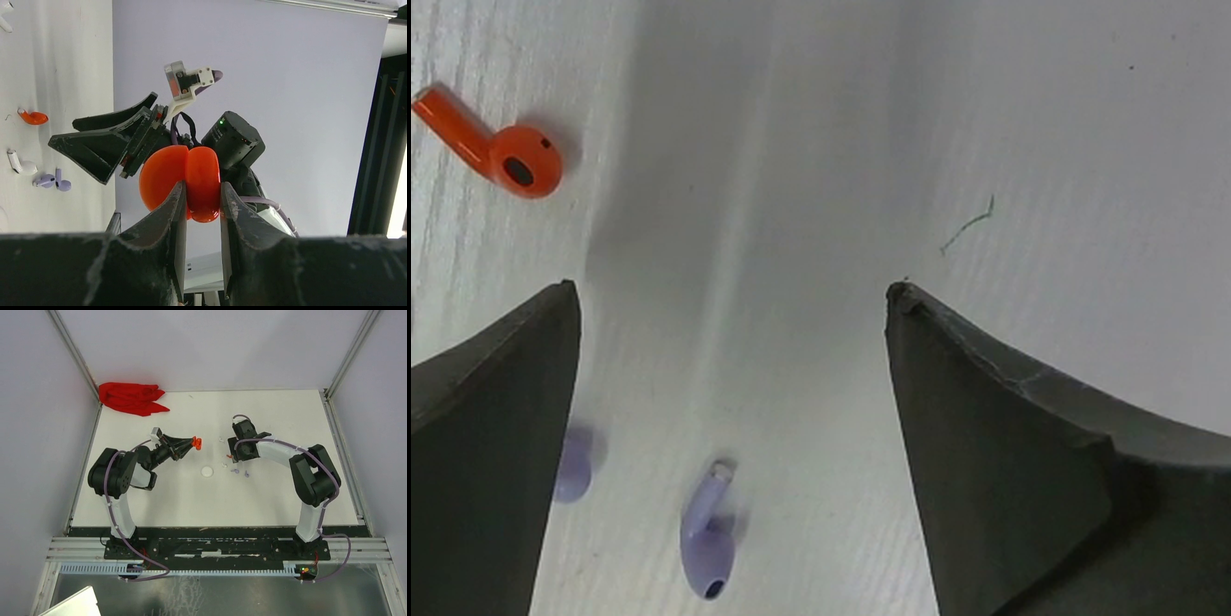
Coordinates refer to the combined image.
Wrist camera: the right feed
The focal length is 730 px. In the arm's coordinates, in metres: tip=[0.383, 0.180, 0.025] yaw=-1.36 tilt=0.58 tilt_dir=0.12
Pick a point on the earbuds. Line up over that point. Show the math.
Earbuds: at (495, 146)
Spot straight below the gripper: (729, 270)
Offset right in the picture ≈ -0.045 m
Offset up in the picture ≈ 0.032 m
Picture right, in the arm's axes = (cos(yaw), sin(yaw)) = (cos(-1.36), sin(-1.36)) = (0.209, -0.978)
Picture up, in the arm's axes = (-sin(yaw), cos(yaw)) = (0.978, 0.209)
Move = offset right × picture right + offset up × picture up = -0.045 × (0.209, -0.978) + 0.032 × (0.978, 0.209) = (0.022, 0.051) m
Target = tip + move = (0.383, 0.180) + (0.022, 0.051) = (0.405, 0.231) m
Distance to move = √(0.022² + 0.051²) = 0.056 m
Lined up before moving (within 0.02 m)? 0.056 ≥ 0.02, so no
